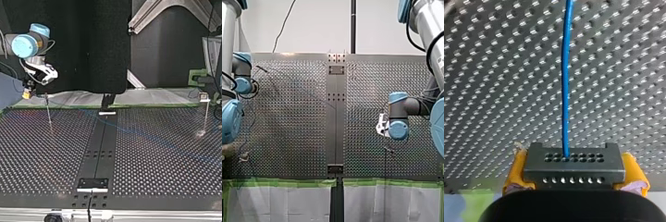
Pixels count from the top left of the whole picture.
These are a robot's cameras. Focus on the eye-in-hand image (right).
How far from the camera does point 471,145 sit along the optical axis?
0.48 metres

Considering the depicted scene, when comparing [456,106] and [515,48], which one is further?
[456,106]

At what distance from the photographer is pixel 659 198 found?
0.55 metres

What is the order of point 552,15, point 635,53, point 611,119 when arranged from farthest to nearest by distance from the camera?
1. point 611,119
2. point 635,53
3. point 552,15

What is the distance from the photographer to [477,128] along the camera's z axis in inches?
17.37

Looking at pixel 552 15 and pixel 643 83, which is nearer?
pixel 552 15

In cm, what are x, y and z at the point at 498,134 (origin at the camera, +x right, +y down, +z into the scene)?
(-8.9, 3.8, 44.7)

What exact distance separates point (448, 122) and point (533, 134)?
5.15 inches

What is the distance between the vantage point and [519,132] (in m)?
0.44

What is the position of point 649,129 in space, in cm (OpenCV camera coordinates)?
(14.0, 2.7, 40.2)

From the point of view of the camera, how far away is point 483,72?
14.23 inches

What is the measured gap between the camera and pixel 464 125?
1.442ft

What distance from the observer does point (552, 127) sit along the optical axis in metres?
0.42

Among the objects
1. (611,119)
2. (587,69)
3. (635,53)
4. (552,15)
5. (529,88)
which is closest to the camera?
(552,15)

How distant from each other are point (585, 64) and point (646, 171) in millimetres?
250

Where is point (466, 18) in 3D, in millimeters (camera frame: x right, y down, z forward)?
(-95, -99, 311)

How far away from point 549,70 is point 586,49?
5.5cm

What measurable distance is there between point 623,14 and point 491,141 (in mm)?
288

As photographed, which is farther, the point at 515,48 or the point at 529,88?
the point at 529,88

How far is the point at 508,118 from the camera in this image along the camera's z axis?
0.42 meters

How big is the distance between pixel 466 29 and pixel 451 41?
27mm

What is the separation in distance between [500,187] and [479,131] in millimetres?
173

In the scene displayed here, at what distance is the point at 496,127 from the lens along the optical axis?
1.426 feet
